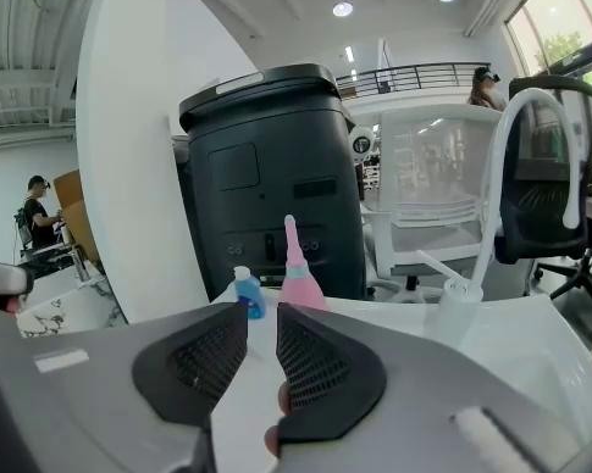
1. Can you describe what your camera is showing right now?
My gripper is pointed at a pink bottle with a long nozzle and a small blue bottle on a white surface, with a big black container, office chairs and people behind them.
2. Depth to the white pillar at (125, 154), please. Round it. Reply in plain English.
That's 30 centimeters.
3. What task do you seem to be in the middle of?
I seem to be reaching towards the small bottles on the white surface, perhaps to pick one up.
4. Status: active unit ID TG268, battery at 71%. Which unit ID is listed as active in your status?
TG268
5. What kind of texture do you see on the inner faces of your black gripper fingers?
A mesh-like grid of small holes
6. Check whether the distance from the camera to the large black bin at (265, 183) exceeds 40 centimeters.
Yes.
7. Between the pink bottle at (298, 273) and point (227, 273), which is further from where the shot was taken? Reply in plain English.
That would be point (227, 273).
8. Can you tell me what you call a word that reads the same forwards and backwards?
A palindrome
